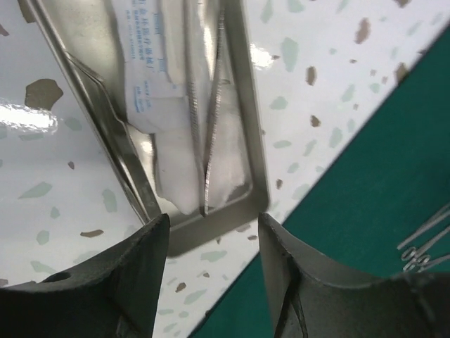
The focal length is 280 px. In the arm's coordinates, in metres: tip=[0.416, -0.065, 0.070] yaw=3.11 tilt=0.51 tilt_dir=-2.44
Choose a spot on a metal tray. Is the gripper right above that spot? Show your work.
Metal tray: at (79, 28)
Spot straight below the gripper: (193, 181)
Offset right in the picture ≈ -0.049 m
Offset up in the picture ≈ 0.090 m
Picture right, in the arm's axes = (cos(yaw), sin(yaw)) = (cos(3.11), sin(3.11)) = (-1.000, 0.032)
Picture up, in the arm's axes = (-sin(yaw), cos(yaw)) = (-0.032, -1.000)
Move = offset right × picture right + offset up × picture up = -0.049 × (-1.000, 0.032) + 0.090 × (-0.032, -1.000) = (0.046, -0.092) m
New position = tip + move = (0.416, -0.065) + (0.046, -0.092) = (0.462, -0.157) m
Distance to move = √(0.046² + (-0.092)²) = 0.103 m
Lined up (within 0.02 m)? 0.103 ≥ 0.02, so no
